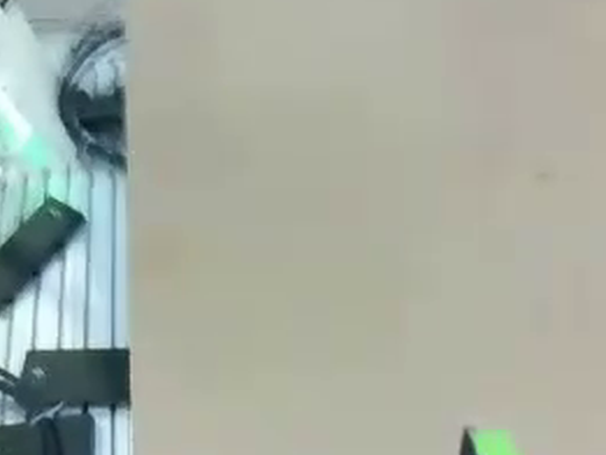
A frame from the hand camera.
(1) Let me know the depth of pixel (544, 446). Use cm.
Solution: Roughly 54.8 centimeters
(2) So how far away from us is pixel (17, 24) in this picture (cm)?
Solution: Roughly 95.1 centimeters
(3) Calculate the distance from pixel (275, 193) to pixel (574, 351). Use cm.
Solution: Roughly 28.5 centimeters
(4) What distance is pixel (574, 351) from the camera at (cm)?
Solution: Roughly 58.6 centimeters
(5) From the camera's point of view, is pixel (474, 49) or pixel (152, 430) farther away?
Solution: Pixel (474, 49)
